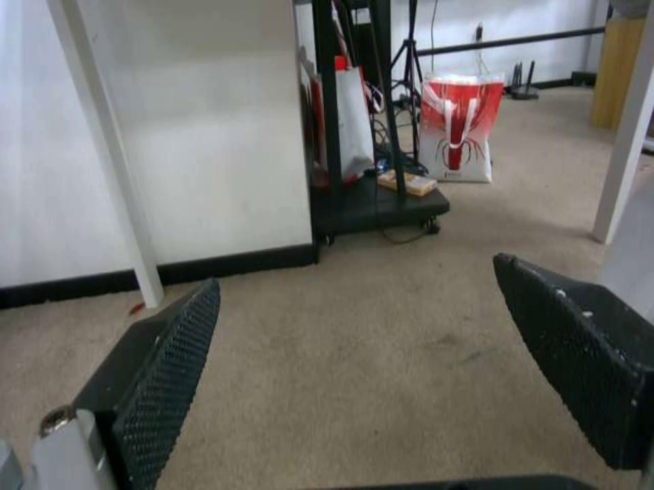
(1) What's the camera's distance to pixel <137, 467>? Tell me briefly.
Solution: 7.0 cm from the camera.
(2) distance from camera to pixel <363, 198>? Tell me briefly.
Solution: Pixel <363, 198> sits about 104.3 cm away.
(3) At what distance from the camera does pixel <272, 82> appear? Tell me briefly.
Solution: Estimated at 76.5 cm.
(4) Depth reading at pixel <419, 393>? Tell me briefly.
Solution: It's 55.9 cm away.
